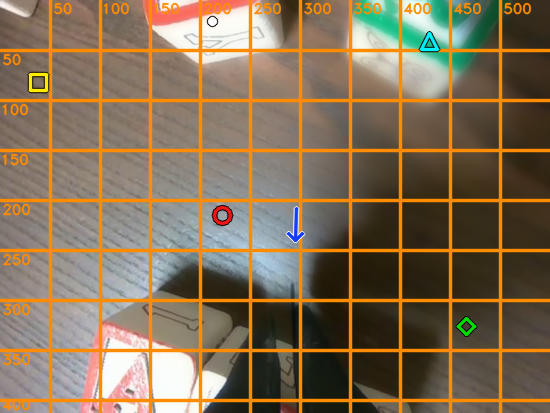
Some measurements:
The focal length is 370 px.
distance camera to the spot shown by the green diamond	0.11 metres
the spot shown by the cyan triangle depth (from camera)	0.08 metres
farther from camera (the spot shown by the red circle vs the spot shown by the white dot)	The spot shown by the red circle
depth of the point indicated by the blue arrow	0.12 metres
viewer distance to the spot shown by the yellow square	0.13 metres
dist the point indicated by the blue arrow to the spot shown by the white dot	0.07 metres
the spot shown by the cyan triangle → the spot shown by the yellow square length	0.13 metres
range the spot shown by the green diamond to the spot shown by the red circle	0.08 metres
